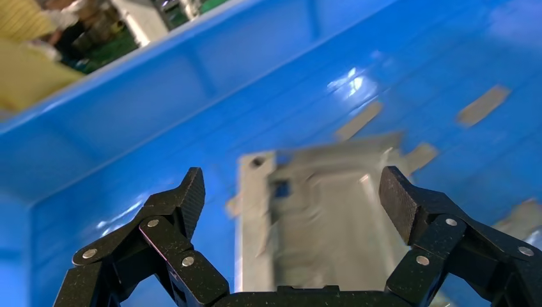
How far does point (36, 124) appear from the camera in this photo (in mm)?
257

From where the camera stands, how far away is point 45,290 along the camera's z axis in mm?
251

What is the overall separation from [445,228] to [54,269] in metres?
0.324

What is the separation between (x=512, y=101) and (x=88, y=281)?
0.328 metres

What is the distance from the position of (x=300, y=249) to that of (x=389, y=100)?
17.3 centimetres

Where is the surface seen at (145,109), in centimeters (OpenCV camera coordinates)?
(-13.5, -5.1, 29.6)

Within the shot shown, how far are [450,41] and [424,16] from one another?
5.1 centimetres

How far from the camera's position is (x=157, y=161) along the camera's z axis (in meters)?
0.304

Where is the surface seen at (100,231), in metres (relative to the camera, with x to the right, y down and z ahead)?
(-0.170, 0.073, 0.273)

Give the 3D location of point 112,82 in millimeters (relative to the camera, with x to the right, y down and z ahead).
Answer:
(-152, -71, 263)

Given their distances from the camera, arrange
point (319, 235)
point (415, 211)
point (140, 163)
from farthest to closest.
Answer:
point (140, 163) > point (319, 235) > point (415, 211)

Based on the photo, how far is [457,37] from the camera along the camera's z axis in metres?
0.302

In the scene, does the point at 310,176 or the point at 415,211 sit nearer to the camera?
the point at 415,211

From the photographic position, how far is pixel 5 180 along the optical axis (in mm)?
278

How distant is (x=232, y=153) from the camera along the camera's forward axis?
287 mm

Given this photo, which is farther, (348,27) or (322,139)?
(348,27)

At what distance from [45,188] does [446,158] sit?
0.403 m

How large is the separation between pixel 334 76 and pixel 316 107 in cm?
4.9

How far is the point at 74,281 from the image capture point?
0.082 m

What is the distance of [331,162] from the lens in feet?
0.784

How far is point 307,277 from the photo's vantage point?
19.9 cm

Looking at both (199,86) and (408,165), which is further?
(199,86)

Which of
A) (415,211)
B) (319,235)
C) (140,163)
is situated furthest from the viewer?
(140,163)
